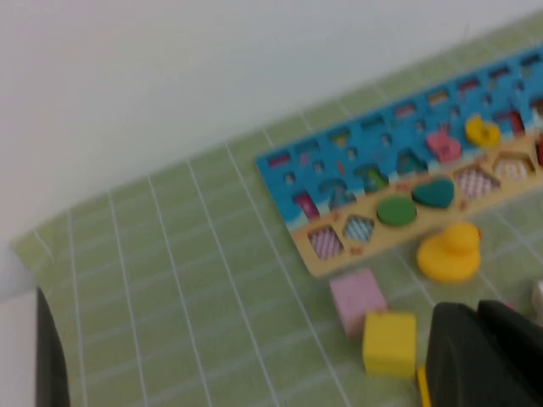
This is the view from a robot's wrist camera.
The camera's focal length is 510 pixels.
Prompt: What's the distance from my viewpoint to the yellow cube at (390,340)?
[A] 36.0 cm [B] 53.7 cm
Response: A

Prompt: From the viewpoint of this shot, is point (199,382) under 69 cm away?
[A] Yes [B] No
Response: A

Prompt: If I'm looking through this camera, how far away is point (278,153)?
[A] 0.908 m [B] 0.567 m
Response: B

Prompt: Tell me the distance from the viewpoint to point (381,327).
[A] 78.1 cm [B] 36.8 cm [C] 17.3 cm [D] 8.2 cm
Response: B

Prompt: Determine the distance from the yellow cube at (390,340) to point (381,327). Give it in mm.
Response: 11 mm

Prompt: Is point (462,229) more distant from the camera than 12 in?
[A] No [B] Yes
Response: B

